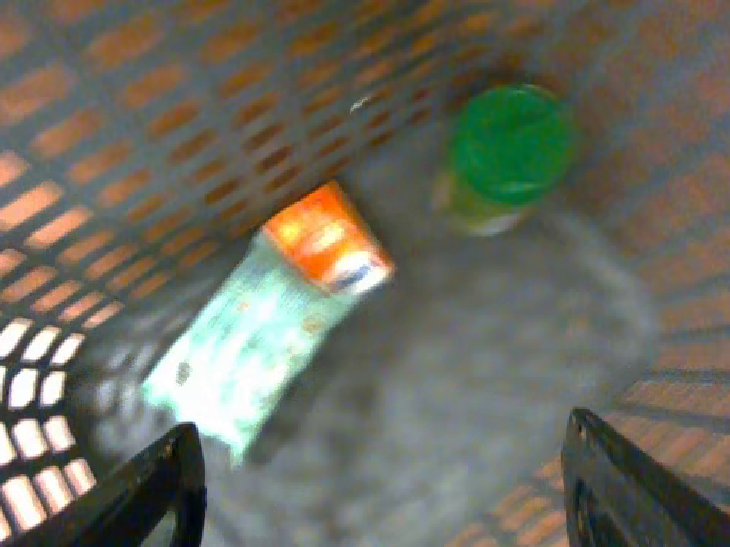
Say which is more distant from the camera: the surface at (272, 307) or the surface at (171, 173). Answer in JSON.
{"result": "surface at (272, 307)"}
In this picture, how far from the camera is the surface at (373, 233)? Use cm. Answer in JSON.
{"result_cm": 35.1}
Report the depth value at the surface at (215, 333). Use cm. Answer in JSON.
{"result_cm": 30.3}
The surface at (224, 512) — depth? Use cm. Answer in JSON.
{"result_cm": 30.5}
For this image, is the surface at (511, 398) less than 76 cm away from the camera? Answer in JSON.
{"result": true}
